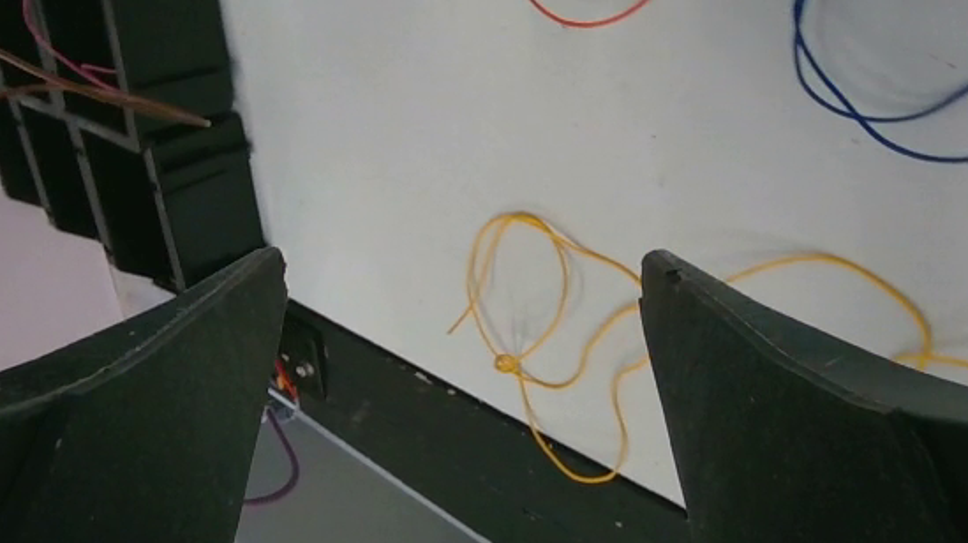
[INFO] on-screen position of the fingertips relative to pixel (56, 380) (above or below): Above
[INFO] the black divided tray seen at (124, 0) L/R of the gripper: Left
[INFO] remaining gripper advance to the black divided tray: 0.263 metres
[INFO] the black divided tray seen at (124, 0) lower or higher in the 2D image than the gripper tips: Higher
